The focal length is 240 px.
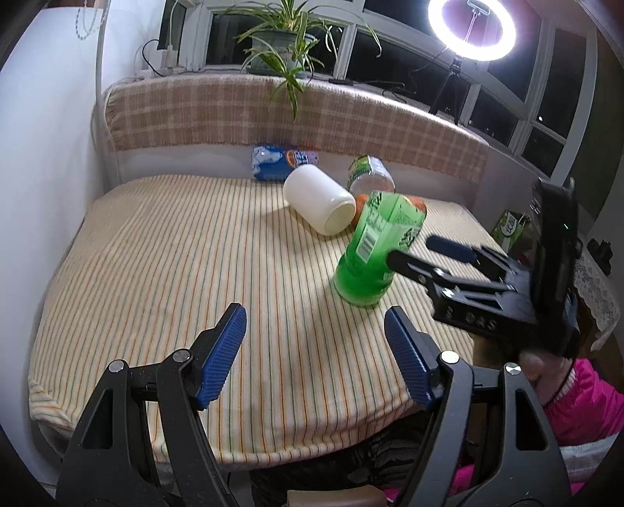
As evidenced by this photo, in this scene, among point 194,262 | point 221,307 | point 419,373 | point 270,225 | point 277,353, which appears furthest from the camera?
point 270,225

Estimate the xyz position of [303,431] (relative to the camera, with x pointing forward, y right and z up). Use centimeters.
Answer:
(15.8, -0.8, -15.2)

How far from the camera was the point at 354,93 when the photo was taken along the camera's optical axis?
1.277ft

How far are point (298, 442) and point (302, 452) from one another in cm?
1.0

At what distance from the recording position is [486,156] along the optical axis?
0.53 metres

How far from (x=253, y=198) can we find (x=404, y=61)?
124.5cm

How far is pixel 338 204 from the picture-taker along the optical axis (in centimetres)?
31.2

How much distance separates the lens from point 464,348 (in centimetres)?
24.0

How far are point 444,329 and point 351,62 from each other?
1.24 metres

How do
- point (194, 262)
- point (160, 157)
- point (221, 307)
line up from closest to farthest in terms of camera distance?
point (221, 307)
point (194, 262)
point (160, 157)

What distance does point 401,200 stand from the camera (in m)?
0.21

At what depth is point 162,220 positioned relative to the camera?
0.30 m

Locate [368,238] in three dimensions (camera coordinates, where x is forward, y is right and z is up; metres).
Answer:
(0.219, 0.052, 0.009)

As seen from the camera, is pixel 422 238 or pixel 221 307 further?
pixel 422 238

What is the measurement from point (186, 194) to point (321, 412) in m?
0.38

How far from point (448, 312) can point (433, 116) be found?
0.54 meters

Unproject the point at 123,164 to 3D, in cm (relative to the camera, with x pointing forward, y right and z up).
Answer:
(36.0, -39.2, 17.5)

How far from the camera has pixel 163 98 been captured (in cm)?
30.7

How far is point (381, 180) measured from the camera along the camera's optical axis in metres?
0.38

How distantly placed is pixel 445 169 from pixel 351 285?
19.10 inches

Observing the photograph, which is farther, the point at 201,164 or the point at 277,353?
the point at 201,164

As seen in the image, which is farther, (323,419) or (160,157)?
(160,157)

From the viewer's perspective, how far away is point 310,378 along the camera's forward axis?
0.20 m
